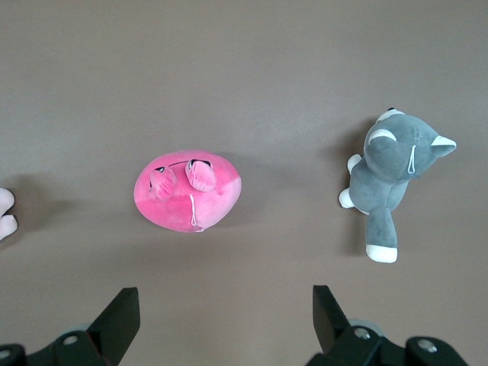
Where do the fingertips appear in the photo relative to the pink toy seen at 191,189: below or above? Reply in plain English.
The fingertips appear below the pink toy seen at 191,189 in the photo.

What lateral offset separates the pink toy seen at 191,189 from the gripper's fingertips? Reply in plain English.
Taken left-right from the claw, the pink toy seen at 191,189 is located 7.0cm to the left.

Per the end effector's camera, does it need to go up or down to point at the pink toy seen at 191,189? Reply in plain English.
In my own camera frame, to point at the pink toy seen at 191,189 I have to go up.

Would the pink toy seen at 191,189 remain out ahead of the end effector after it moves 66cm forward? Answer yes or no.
no

